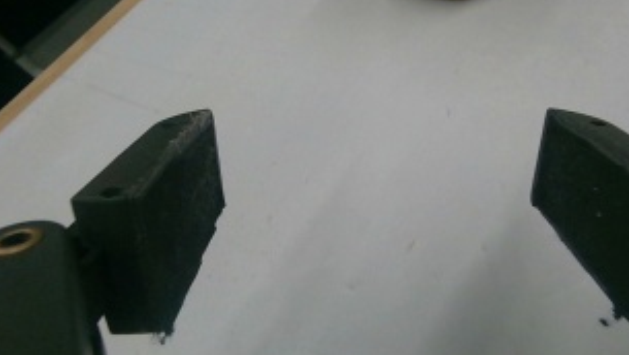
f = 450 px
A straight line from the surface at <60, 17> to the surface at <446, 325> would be 1.699 meters long.
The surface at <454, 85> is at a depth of 0.184 meters.
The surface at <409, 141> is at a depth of 0.178 meters.
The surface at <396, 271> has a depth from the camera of 0.148 meters.
